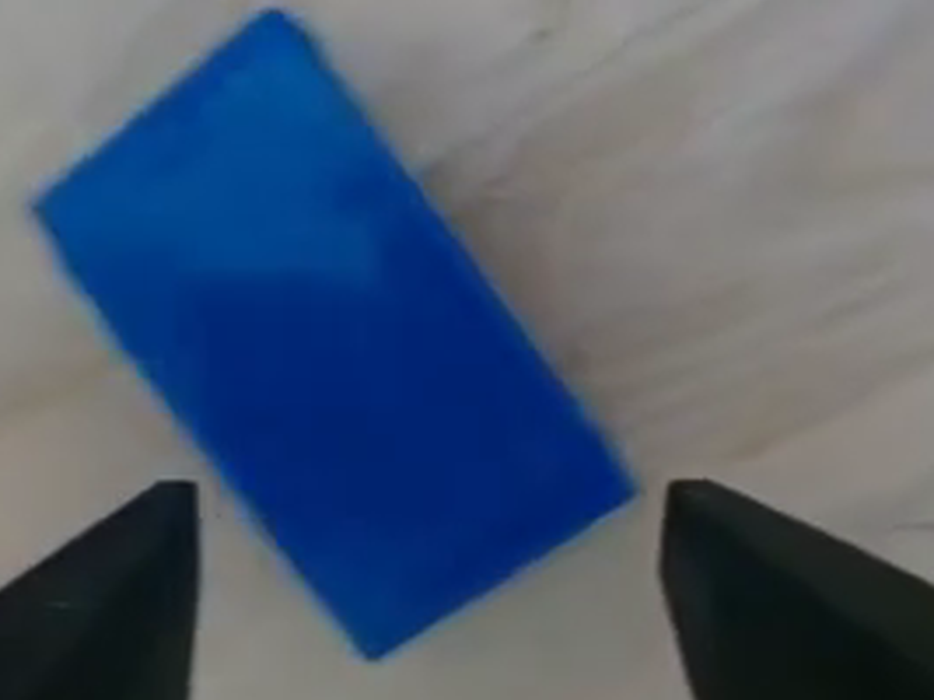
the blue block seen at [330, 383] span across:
3.3 cm
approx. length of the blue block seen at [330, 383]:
5.9 cm
